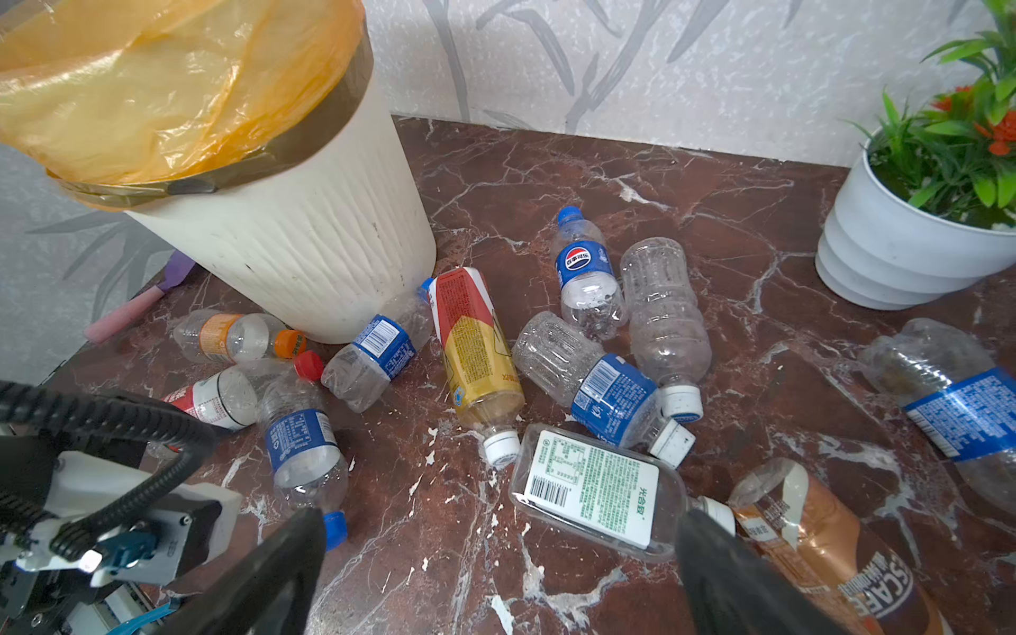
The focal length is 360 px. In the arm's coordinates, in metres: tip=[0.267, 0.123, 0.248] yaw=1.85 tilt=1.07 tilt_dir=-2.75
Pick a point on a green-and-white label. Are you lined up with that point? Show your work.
Green-and-white label: pixel (593, 490)
Where the gripper would land if lowered straight down: (550, 558)
Gap right in the picture ≈ 0.039 m
Gap up in the picture ≈ 0.039 m
Picture right, in the arm's axes = (cos(yaw), sin(yaw)) = (cos(1.85), sin(1.85)) = (-0.276, 0.961)
Picture up, in the arm's axes = (-sin(yaw), cos(yaw)) = (-0.961, -0.276)
Move = gap right × picture right + gap up × picture up = 0.039 × (-0.276, 0.961) + 0.039 × (-0.961, -0.276) = (-0.048, 0.027) m
Goal = tip + move = (0.267, 0.123) + (-0.048, 0.027) = (0.219, 0.150) m
Length of the move = √((-0.048)² + 0.027²) = 0.055 m
Lined up (within 0.02 m)? 0.055 ≥ 0.02, so no
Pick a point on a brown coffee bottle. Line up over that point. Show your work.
Brown coffee bottle: pixel (824, 543)
Where the gripper would land if lowered straight down: (550, 558)
Gap right in the picture ≈ 0.171 m
Gap up in the picture ≈ 0.002 m
Picture right, in the arm's axes = (cos(yaw), sin(yaw)) = (cos(1.85), sin(1.85)) = (-0.276, 0.961)
Picture up, in the arm's axes = (-sin(yaw), cos(yaw)) = (-0.961, -0.276)
Move = gap right × picture right + gap up × picture up = 0.171 × (-0.276, 0.961) + 0.002 × (-0.961, -0.276) = (-0.049, 0.164) m
Goal = tip + move = (0.267, 0.123) + (-0.049, 0.164) = (0.218, 0.287) m
Length of the move = √((-0.049)² + 0.164²) = 0.171 m
Lined up to begin with (within 0.02 m)? 0.171 ≥ 0.02, so no
